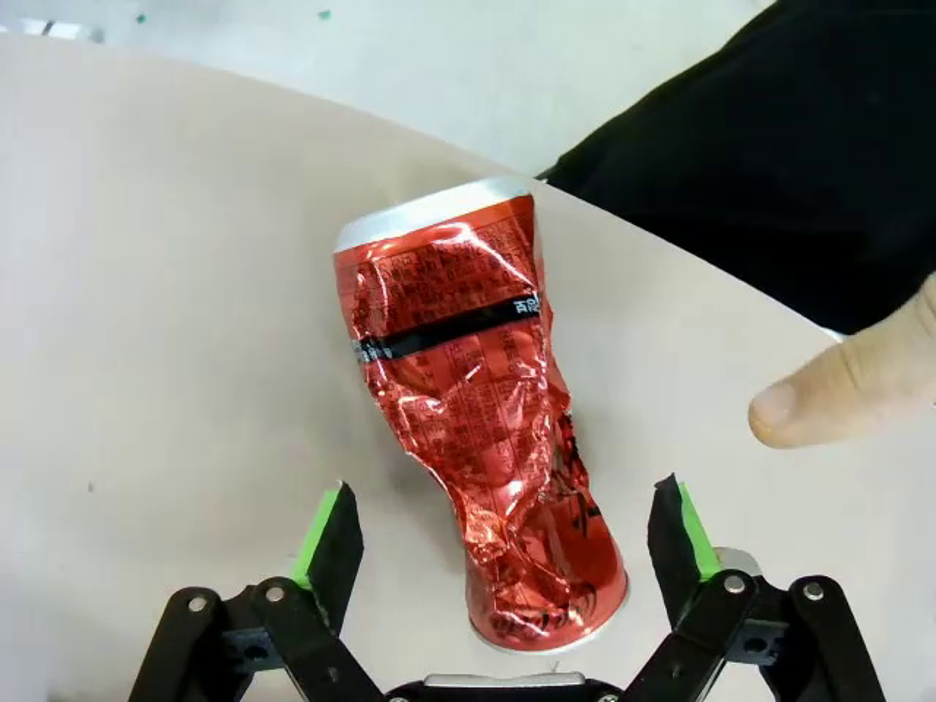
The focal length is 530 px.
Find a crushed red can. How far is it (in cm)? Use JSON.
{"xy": [446, 313], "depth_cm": 11.5}
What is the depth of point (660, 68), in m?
1.057
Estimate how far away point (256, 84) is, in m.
0.137
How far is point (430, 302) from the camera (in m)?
0.114
